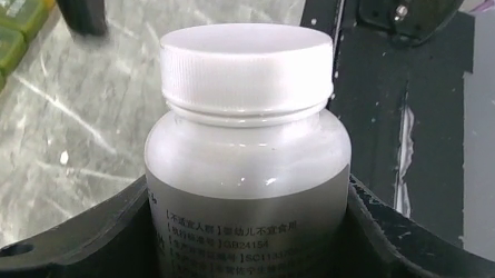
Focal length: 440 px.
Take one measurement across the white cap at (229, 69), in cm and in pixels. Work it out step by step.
Real size ≈ 3.6 cm
Edges: (161, 69), (332, 69)
Apparent size = 332 - 161 = 171 px
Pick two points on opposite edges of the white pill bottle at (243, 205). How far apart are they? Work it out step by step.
Real size ≈ 4.4 cm
Edges: (151, 205), (345, 205)
Apparent size = 345 - 151 = 194 px
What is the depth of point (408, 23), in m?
0.380
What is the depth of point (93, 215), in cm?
9.7
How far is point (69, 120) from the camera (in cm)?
29.7
